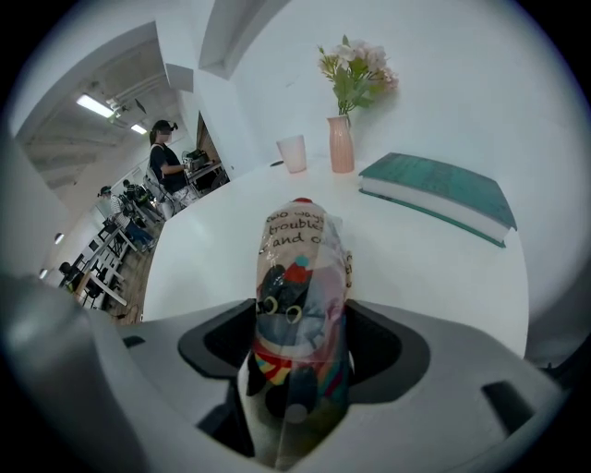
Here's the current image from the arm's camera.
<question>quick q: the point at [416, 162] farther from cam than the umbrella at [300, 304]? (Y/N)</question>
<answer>Y.</answer>
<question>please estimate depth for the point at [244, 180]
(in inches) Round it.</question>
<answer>Approx. 19 inches.</answer>
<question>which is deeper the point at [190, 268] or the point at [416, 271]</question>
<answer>The point at [190, 268].</answer>
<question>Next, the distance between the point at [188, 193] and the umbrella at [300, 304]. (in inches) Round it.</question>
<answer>Approx. 69 inches.</answer>
